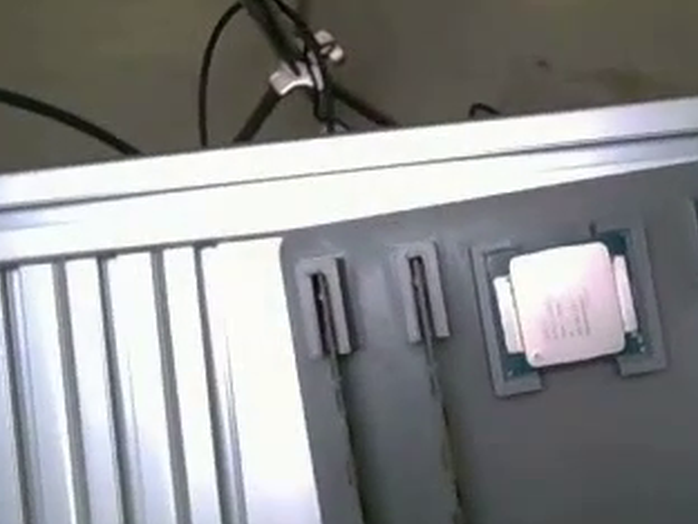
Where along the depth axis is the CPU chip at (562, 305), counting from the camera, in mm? Maybe 321 mm.
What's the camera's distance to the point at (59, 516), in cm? About 35.3 cm from the camera.
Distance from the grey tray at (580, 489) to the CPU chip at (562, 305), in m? That's roughly 0.072 m.
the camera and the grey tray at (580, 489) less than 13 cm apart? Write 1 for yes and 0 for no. 0
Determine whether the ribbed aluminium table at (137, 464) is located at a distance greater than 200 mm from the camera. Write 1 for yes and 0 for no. 1
